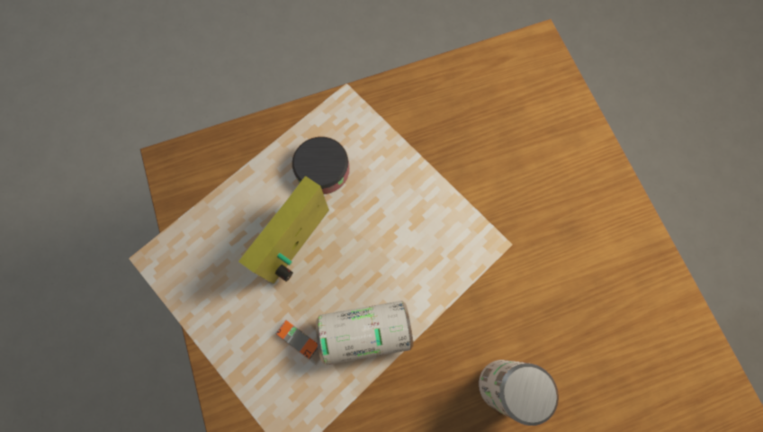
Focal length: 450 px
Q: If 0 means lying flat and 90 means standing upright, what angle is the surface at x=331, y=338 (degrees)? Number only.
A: 3
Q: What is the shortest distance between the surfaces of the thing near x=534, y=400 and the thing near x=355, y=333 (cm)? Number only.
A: 10.1
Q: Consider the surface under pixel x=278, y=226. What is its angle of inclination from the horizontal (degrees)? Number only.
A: 0
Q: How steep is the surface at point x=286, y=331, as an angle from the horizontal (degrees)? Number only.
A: 0
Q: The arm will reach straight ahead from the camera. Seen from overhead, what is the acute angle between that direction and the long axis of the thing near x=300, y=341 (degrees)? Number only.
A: 55
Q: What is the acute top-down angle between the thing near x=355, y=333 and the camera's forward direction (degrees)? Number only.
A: 80
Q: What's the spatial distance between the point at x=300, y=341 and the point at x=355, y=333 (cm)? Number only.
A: 9.7
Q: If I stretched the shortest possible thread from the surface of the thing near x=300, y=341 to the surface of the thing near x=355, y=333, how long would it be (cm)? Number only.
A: 0.5
